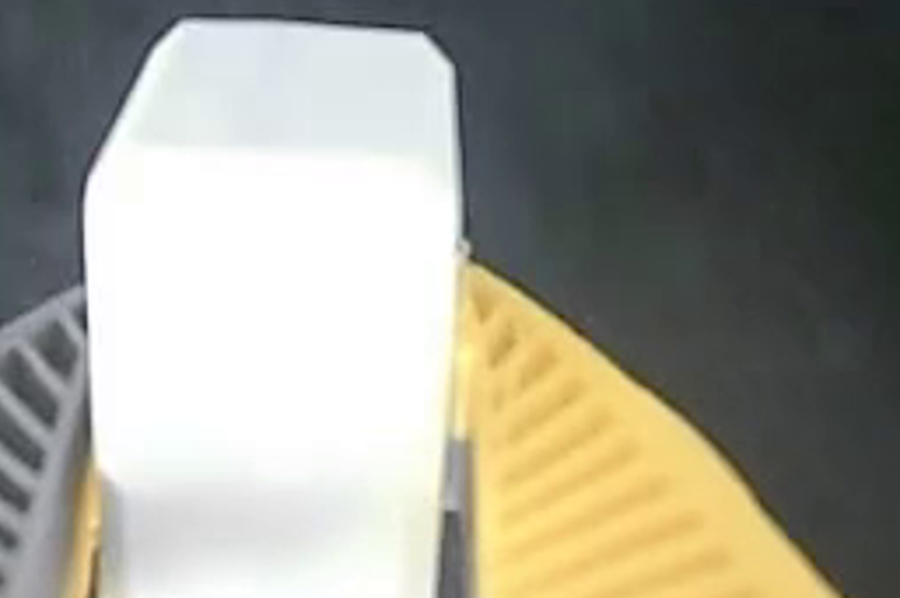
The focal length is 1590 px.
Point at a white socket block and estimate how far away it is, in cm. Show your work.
Position in the image: (278, 176)
Opposite edges: (96, 433), (446, 433)
Apparent size = 446 - 96 = 350 px
True size ≈ 2.4 cm
Depth = focal length * true size / apparent size = 1590 * 2.4 / 350 = 10.9 cm
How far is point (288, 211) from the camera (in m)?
0.105
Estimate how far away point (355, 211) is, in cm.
10.4
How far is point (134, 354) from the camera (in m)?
0.108
